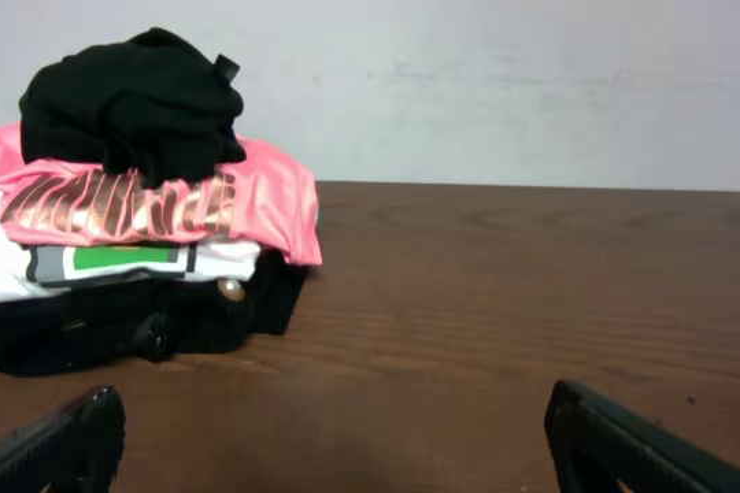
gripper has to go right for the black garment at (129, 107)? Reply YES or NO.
NO
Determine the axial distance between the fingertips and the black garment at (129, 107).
0.232 m
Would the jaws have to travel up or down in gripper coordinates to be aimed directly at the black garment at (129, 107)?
up
